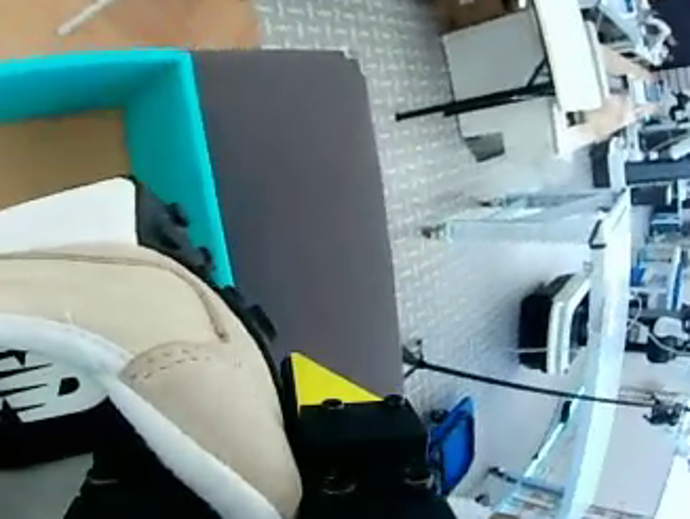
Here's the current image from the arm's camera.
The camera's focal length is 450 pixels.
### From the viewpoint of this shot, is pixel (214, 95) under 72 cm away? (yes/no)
Yes.

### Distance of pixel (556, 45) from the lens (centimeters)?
122 cm.

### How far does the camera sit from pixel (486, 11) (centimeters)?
185 cm.

